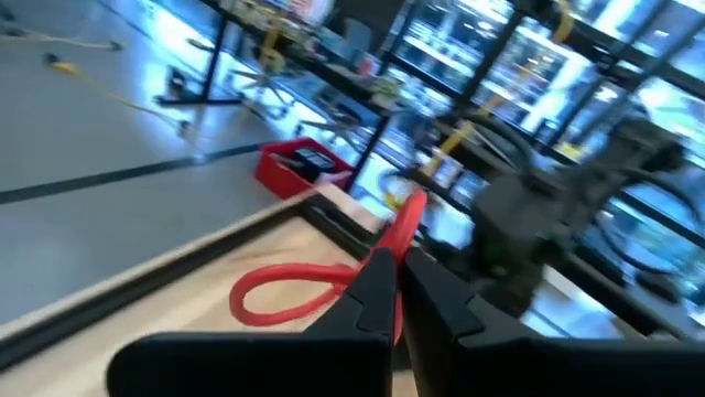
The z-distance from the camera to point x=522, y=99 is 3.02 m.
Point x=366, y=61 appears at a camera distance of 2.26 m.
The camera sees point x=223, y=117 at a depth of 2.69 m.
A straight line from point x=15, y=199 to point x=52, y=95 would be 0.92 m long.
